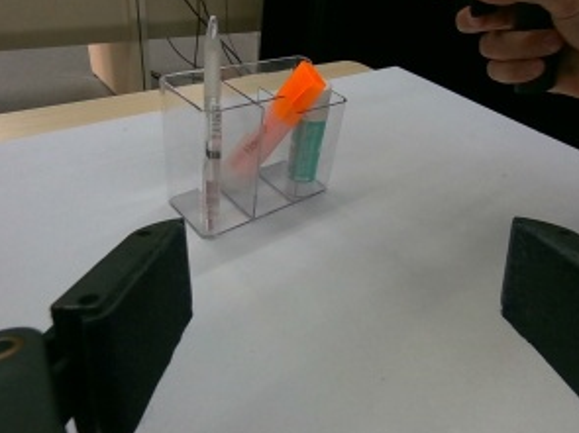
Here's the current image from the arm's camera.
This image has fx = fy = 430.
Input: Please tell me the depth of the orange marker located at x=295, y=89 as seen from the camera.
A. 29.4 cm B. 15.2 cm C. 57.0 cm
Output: A. 29.4 cm
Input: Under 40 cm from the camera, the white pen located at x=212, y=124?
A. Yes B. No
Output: A. Yes
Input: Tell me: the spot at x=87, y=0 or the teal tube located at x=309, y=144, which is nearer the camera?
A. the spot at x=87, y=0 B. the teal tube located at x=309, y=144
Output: B. the teal tube located at x=309, y=144
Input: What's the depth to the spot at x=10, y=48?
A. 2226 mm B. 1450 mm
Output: B. 1450 mm
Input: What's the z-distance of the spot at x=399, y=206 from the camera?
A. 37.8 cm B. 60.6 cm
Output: A. 37.8 cm
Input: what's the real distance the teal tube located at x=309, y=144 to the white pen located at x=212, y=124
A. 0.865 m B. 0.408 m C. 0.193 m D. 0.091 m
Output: D. 0.091 m
